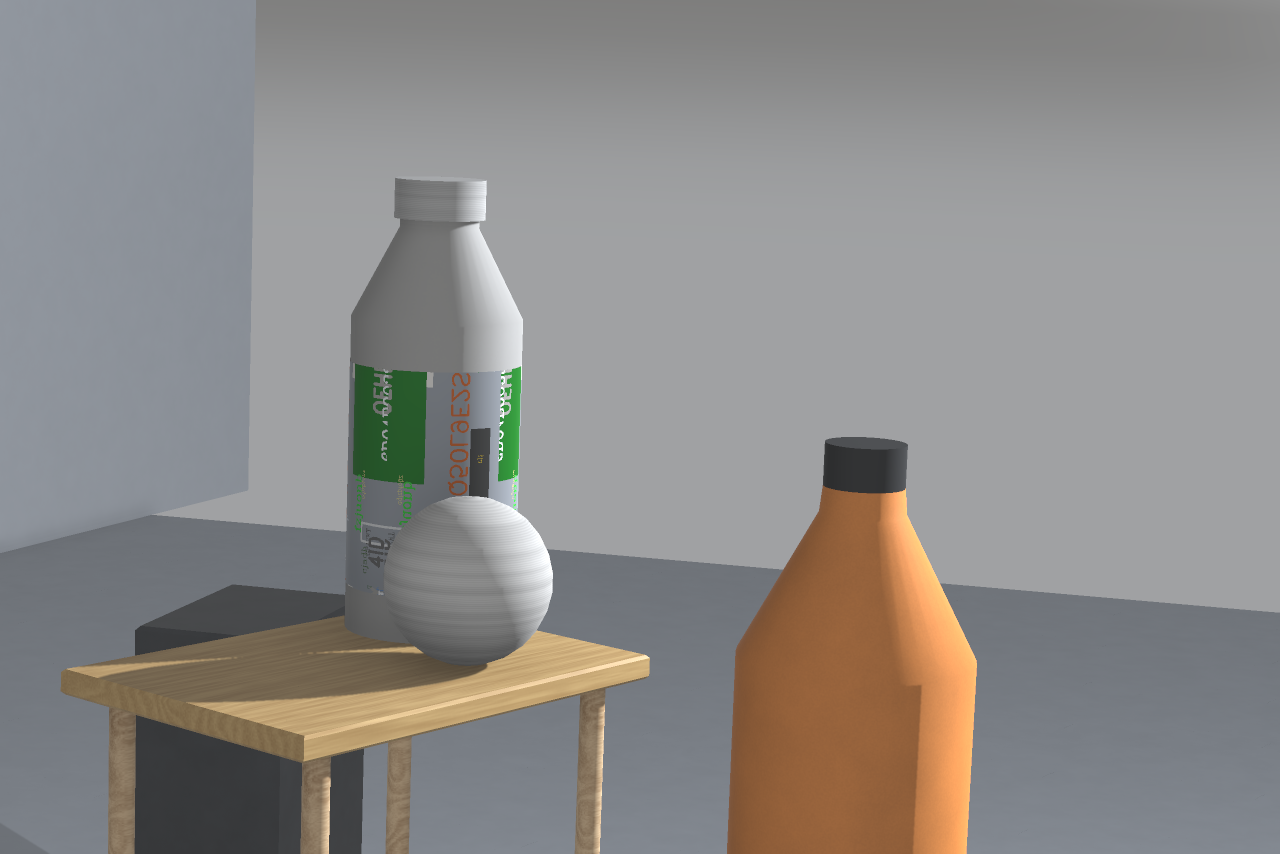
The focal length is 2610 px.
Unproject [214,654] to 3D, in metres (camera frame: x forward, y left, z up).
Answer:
(0.825, 0.134, -0.072)

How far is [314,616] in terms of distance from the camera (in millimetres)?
2688

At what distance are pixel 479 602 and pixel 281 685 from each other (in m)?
0.065

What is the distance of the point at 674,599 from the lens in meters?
5.292

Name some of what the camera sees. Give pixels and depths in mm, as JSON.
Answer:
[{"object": "bottle", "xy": [427, 383], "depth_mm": 838}]

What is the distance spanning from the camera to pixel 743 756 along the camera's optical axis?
0.942 metres

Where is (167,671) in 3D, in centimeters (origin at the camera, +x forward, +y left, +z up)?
(80.1, 14.5, -7.5)

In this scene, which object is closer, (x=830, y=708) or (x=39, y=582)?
(x=830, y=708)

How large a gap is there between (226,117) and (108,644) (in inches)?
71.85

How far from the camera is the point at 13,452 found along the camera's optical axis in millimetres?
5519

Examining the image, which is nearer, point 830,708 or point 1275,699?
point 830,708

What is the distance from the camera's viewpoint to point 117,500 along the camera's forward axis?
5.886 meters

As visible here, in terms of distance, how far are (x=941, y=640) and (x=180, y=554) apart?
476.8 cm

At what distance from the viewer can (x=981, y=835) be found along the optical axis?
373.9 centimetres

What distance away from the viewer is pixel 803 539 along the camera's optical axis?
3.105 ft

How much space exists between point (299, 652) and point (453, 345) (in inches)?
4.31

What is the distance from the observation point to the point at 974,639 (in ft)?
16.482

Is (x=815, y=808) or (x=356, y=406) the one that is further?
(x=815, y=808)
